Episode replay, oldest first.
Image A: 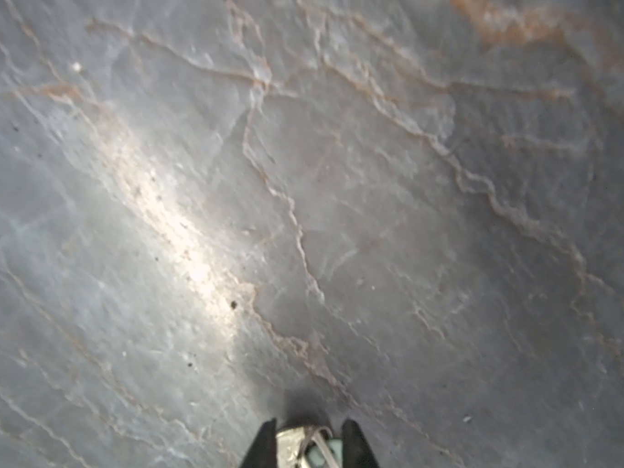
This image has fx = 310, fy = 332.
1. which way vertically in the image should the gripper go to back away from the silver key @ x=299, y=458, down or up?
up
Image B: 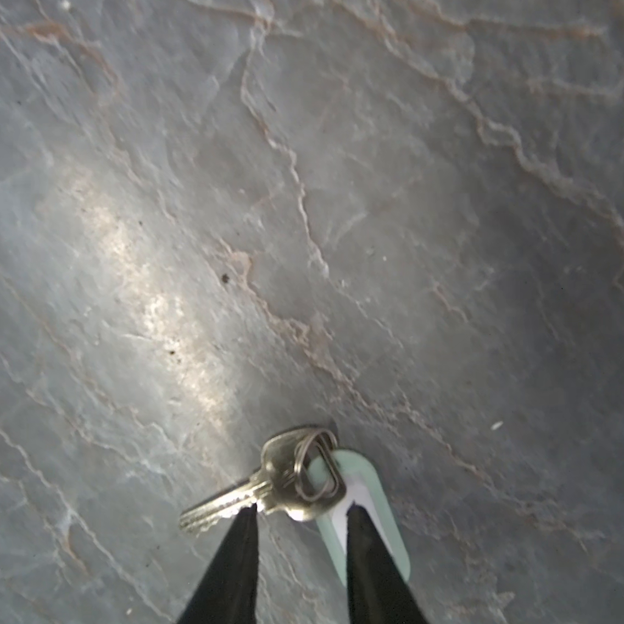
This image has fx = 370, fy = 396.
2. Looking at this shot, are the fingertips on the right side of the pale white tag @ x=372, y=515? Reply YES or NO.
NO
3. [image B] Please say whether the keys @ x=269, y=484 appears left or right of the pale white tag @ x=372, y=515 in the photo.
left
